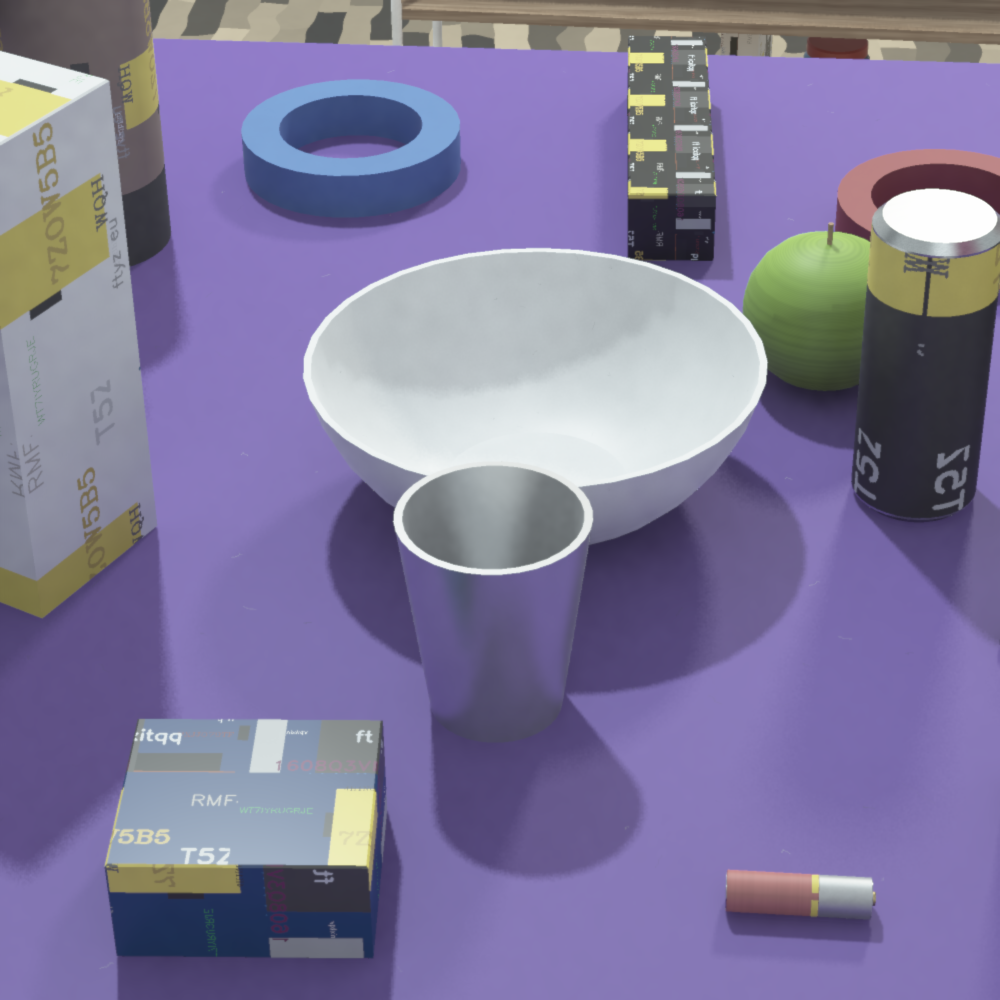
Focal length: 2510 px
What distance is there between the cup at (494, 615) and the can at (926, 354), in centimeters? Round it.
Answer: around 23 cm
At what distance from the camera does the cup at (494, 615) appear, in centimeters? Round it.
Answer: around 90 cm
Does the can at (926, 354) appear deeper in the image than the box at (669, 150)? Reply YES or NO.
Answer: NO
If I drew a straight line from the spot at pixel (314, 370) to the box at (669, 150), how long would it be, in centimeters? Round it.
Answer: around 30 cm
